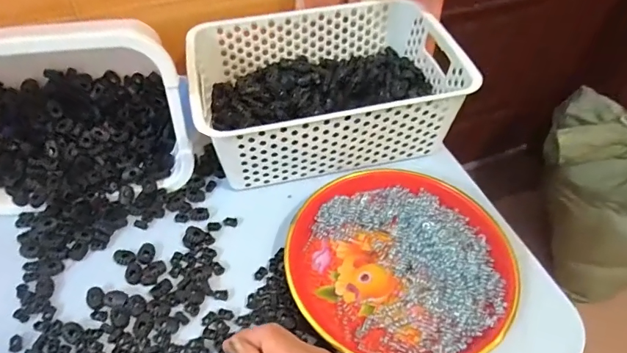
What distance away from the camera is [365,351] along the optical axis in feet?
1.215

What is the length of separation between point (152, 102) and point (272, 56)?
17.7cm

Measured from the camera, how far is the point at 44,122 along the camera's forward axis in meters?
0.472

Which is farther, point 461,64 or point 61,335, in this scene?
point 461,64

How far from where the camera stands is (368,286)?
0.414 m

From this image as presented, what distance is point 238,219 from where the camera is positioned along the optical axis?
46.6 cm

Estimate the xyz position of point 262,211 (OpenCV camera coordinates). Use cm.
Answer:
(-6.0, 4.1, 47.5)

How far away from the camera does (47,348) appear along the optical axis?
36.3 cm

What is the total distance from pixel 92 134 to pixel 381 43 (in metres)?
0.411

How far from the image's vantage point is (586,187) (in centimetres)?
120.0

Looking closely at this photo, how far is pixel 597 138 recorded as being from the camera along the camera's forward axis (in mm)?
1086

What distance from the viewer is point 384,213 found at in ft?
1.509

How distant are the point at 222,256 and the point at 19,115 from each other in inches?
11.90

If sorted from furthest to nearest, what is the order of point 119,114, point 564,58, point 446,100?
point 564,58 → point 119,114 → point 446,100

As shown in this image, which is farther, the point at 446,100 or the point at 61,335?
the point at 446,100

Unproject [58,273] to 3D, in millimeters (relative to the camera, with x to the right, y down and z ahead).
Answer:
(-267, 102, 413)

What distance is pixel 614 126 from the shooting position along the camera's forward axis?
42.58 inches

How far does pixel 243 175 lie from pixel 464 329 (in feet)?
0.902

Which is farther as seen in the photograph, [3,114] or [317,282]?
[3,114]

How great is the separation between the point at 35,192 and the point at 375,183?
1.291ft

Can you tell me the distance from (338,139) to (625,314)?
1.605m

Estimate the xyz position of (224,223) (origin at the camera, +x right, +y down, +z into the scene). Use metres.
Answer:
(-0.102, 0.054, 0.463)

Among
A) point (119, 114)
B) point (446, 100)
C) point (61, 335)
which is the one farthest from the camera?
point (119, 114)
